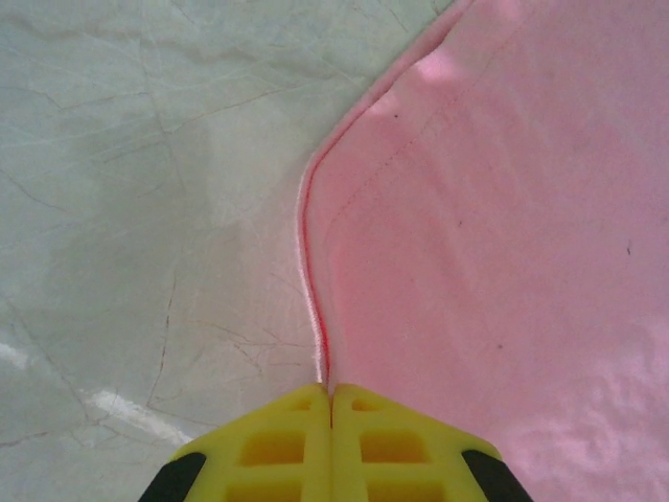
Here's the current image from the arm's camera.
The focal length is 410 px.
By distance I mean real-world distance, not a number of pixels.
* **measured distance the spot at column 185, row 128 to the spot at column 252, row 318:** 0.057 m
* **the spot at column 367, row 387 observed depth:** 0.147 m
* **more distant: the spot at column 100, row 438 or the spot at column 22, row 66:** The spot at column 100, row 438
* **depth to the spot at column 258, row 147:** 0.115 m
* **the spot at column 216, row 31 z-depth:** 0.105 m
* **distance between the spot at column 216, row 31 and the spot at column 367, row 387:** 0.121 m
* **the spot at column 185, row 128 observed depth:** 0.107 m
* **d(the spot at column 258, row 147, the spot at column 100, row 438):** 0.093 m
